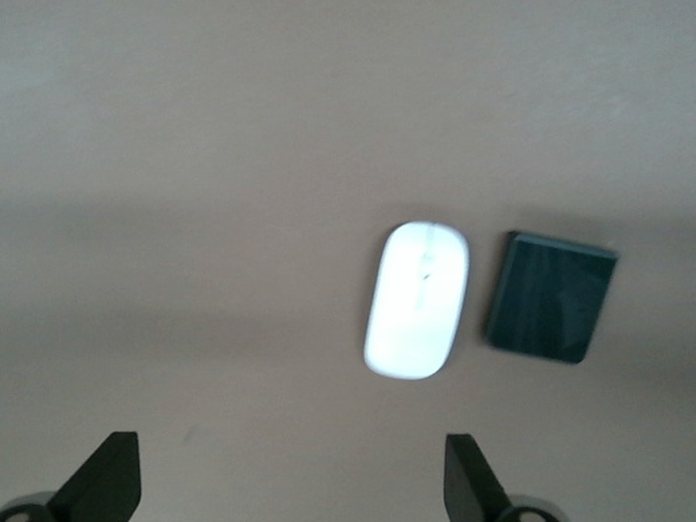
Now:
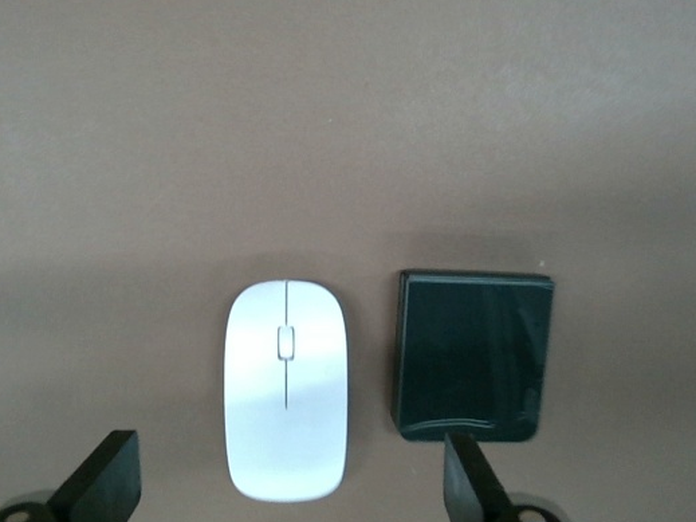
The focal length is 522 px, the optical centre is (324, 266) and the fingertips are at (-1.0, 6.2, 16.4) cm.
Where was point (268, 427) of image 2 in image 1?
[401, 321]
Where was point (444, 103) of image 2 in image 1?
[563, 117]
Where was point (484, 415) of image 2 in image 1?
[548, 341]
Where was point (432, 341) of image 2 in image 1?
[522, 284]
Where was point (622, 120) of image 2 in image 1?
[694, 147]
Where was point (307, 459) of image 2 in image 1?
[421, 349]
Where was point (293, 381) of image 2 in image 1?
[424, 293]
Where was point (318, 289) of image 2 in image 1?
[453, 233]
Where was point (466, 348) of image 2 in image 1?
[545, 293]
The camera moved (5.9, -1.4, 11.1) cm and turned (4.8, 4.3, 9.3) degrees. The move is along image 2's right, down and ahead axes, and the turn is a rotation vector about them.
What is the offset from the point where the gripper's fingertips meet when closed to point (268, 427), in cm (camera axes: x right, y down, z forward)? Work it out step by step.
In image 1: (401, 321)
Lens distortion: small
Without the rotation = (401, 321) rotated by (-4.8, -4.3, -9.3) degrees = (374, 355)
Shift in x = 374 - 268 = 106 px
Pixels from centre = 374 - 324 = 50 px
Depth = (focal length × move right - pixels from centre × move ahead) / shift = (522 × 5.9 - 50 × 11.1) / 106 = (3079.8 - 555) / 106 = 2524.8 / 106 = 23.8 cm
Right of the camera = (x - centre x) × depth / focal length = (268 - 324) × 23.8 / 522 = -2.6 cm
Down from the camera = (y - centre y) × depth / focal length = (427 - 266) × 23.8 / 522 = 7.3 cm
Offset = (right, down, depth) - fingertips = (-2.6, 7.3, 23.8) - (-1.0, 6.2, 16.4) = (-1.6, 1.1, 7.4) cm
Would the fingertips close on that exact spot? no
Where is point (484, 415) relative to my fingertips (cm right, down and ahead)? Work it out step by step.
In image 1: (548, 341)
Lens distortion: small
Without the rotation = (548, 341) rotated by (-4.8, -4.3, -9.3) degrees = (518, 349)
Shift in y = 349 - 415 = -66 px
Pixels from centre = 349 - 266 = 83 px
Depth = (focal length × move down - pixels from centre × move ahead) / shift = (522 × (-1.4) - 83 × 11.1) / (-66) = (-730.8 - 921.3) / (-66) = -1652.1 / (-66) = 25.0 cm
Right of the camera = (x - centre x) × depth / focal length = (484 - 324) × 25.0 / 522 = 7.7 cm
Down from the camera = (y - centre y) × depth / focal length = (415 - 266) × 25.0 / 522 = 7.1 cm
Offset = (right, down, depth) - fingertips = (7.7, 7.1, 25.0) - (-1.0, 6.2, 16.4) = (8.7, 0.9, 8.6) cm
Would the fingertips close on that exact spot? no
